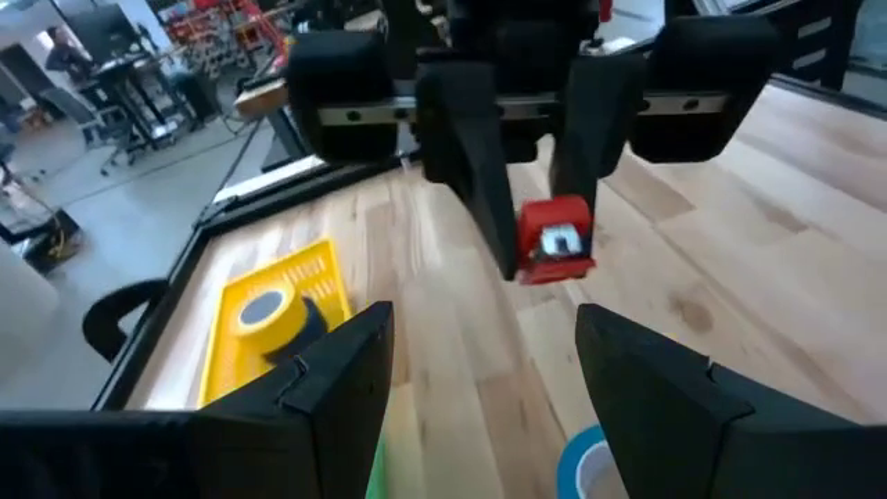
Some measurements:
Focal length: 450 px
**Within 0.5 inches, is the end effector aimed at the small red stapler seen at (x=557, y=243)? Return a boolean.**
False

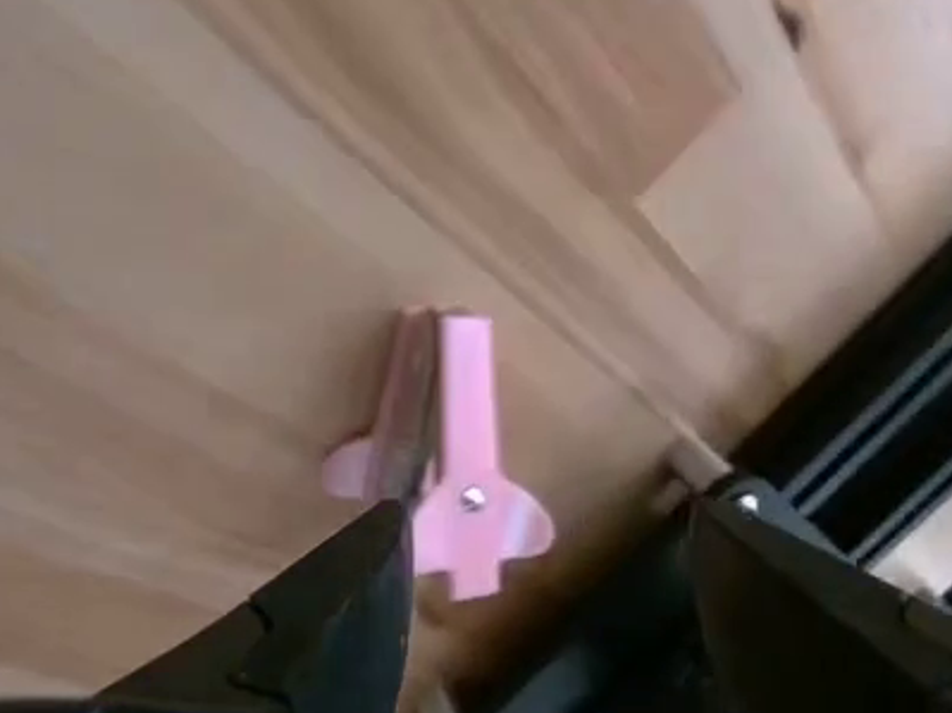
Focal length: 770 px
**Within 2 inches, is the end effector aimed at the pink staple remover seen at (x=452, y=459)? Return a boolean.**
True

